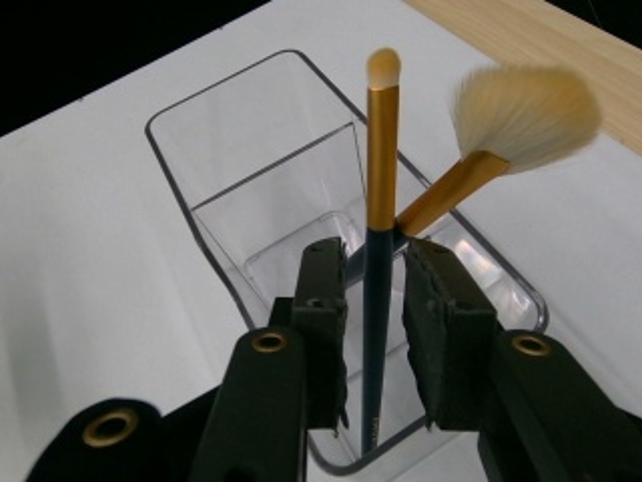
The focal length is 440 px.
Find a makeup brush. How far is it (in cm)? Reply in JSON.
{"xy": [382, 203], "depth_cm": 8.9}
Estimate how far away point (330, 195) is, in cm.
16.5
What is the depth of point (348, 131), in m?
0.138
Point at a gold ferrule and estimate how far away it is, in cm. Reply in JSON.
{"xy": [382, 99], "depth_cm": 7.9}
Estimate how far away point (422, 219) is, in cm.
9.1
